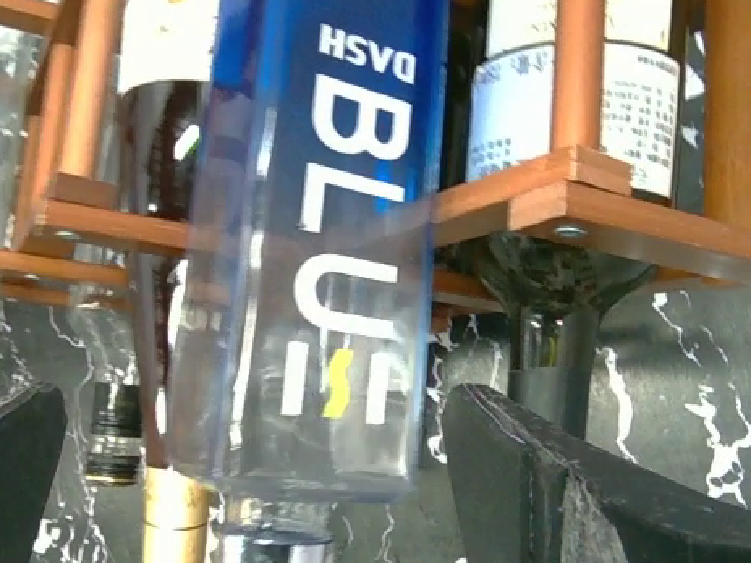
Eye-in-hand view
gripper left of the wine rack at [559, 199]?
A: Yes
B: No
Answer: A
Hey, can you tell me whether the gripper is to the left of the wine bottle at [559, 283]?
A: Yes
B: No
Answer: A
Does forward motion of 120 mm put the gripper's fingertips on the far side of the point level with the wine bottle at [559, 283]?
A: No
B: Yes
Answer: B
